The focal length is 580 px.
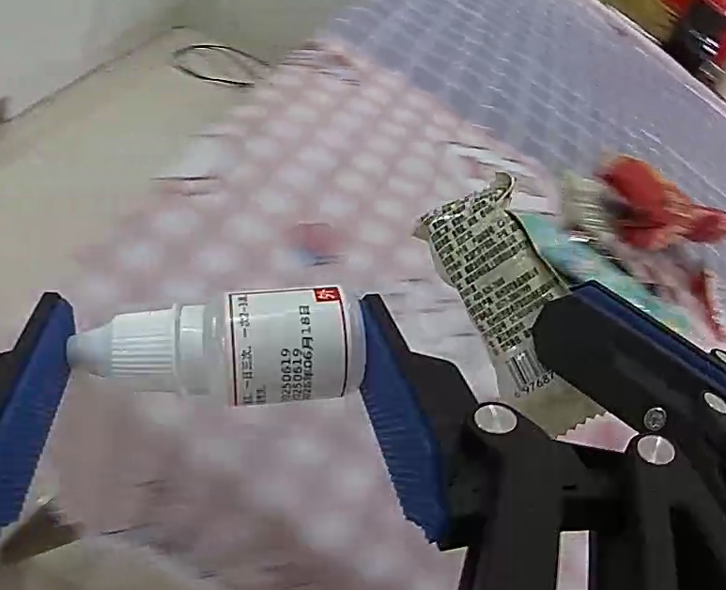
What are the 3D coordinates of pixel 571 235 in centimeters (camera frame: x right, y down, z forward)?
(13.5, -3.1, 35.4)

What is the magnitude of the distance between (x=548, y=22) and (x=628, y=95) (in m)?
0.15

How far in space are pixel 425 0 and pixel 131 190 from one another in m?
0.84

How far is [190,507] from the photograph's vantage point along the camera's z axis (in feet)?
0.64

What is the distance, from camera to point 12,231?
37.50 inches

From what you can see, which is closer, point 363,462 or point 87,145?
point 363,462

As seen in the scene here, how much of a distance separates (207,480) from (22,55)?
1173mm

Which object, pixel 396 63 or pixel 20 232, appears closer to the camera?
pixel 396 63

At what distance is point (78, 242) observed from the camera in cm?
101.5

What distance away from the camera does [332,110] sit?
13.30 inches

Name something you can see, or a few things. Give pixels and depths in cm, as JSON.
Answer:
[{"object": "small white dropper bottle", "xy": [224, 346], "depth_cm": 10.7}, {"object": "table", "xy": [539, 71], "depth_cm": 54.5}]

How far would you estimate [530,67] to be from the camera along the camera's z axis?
54.2 centimetres

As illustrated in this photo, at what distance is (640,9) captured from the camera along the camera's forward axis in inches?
37.11

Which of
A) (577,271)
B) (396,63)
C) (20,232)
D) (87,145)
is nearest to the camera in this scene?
(577,271)

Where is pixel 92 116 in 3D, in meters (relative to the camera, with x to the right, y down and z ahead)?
(-0.634, -0.411, 1.211)

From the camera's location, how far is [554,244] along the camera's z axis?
33.7 cm

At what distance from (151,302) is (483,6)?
55.6 centimetres

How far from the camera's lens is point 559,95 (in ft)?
1.73
